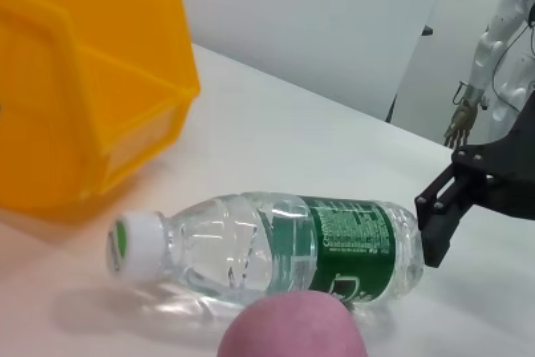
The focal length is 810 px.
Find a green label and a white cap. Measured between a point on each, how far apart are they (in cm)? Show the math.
Green label: pixel (356, 242), depth ≈ 43.6 cm
White cap: pixel (136, 251), depth ≈ 37.6 cm
Offset across the image ≈ 10.0 cm
Depth offset = 43.6 − 37.6 = 6.0 cm
Distance = √(offset across the image² + depth offset²) = √(10.0² + 6.0²) = 11.7 cm
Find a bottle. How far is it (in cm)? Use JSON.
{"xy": [238, 248], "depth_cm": 40.2}
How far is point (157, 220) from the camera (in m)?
0.390
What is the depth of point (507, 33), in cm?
232.3
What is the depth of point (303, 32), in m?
0.841
